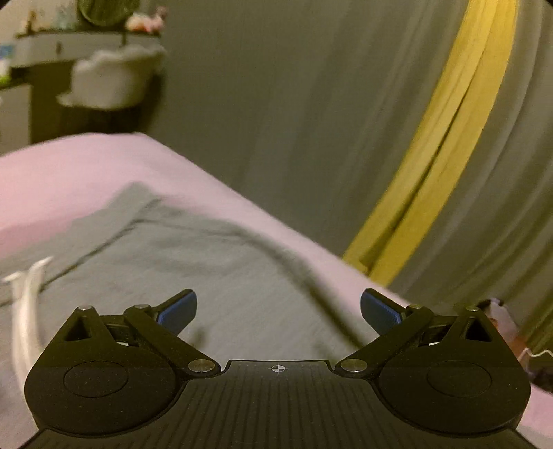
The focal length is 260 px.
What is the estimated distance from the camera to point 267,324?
0.719ft

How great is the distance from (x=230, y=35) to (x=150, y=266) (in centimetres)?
125.6

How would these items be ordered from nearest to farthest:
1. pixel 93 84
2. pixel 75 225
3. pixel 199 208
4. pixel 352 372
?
pixel 352 372 → pixel 75 225 → pixel 199 208 → pixel 93 84

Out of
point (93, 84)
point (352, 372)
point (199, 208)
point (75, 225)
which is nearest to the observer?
point (352, 372)

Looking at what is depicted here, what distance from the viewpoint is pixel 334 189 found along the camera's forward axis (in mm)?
1082

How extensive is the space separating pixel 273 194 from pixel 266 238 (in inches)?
36.14

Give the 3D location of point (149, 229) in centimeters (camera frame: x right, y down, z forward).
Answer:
(-14.0, -0.5, 25.5)

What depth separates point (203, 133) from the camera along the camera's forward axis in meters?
1.254

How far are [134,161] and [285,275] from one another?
14.98 inches

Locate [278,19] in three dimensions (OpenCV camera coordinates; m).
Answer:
(-0.007, -0.948, 0.847)

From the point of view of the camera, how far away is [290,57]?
3.001ft

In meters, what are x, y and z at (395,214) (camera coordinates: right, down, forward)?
(0.486, -0.084, 1.005)

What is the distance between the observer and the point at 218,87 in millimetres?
1115

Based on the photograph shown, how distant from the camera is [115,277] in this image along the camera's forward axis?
19.7 cm

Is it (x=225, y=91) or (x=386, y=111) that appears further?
(x=225, y=91)

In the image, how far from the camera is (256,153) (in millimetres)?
1168

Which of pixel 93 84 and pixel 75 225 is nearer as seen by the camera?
pixel 75 225

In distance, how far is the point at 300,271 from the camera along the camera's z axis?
293 mm

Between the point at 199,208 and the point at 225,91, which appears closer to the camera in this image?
the point at 199,208

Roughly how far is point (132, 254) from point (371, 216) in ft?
3.238

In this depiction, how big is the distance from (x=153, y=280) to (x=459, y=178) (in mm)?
1065

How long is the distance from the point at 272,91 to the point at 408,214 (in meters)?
0.790

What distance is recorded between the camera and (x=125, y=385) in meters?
0.048
